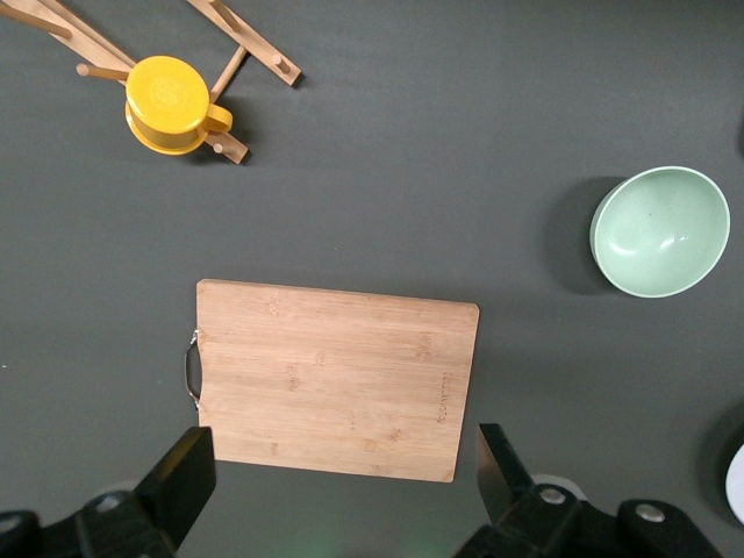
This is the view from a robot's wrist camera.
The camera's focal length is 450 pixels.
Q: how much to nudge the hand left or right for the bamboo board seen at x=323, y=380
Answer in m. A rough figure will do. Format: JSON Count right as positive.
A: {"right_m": -0.05}
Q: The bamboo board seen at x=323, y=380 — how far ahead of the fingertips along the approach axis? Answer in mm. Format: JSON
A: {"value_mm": 379}
